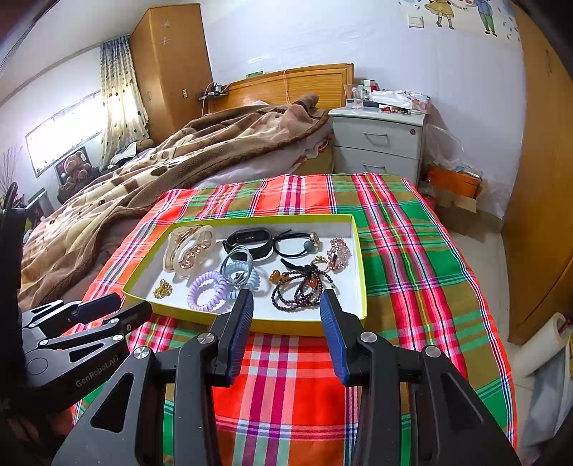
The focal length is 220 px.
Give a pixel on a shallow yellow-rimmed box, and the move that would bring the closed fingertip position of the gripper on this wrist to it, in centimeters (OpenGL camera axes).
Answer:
(360,287), offset (6.9, -0.7, -6.4)

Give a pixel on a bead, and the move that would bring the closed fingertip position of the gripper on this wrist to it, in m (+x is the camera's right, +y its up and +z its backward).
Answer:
(309, 246), offset (0.029, 0.029, -0.144)

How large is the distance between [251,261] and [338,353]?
190mm

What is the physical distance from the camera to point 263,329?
190 millimetres

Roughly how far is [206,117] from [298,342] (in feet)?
5.129

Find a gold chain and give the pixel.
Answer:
(163, 288)

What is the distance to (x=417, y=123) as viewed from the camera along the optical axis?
632 millimetres

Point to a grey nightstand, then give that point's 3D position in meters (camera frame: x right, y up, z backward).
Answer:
(380, 143), at (0.389, 0.396, -0.783)

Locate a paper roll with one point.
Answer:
[544,347]

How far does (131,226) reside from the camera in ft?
1.631

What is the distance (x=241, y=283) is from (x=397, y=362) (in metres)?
0.193

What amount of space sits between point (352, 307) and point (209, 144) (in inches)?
43.33

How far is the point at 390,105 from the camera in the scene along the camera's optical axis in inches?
30.66

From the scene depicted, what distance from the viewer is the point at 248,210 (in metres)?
0.371

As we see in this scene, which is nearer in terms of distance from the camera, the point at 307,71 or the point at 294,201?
the point at 294,201

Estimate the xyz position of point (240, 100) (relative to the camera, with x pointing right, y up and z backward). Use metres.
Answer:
(-0.374, 1.175, -1.557)

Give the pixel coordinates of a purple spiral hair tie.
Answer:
(208, 290)

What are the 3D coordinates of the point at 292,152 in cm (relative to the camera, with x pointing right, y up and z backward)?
(2.9, 33.1, -78.1)

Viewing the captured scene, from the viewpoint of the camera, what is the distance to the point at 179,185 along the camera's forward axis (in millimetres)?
584

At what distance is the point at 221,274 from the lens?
0.827ft

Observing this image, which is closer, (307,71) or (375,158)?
(375,158)

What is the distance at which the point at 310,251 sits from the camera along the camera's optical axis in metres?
0.277

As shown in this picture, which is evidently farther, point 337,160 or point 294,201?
point 337,160
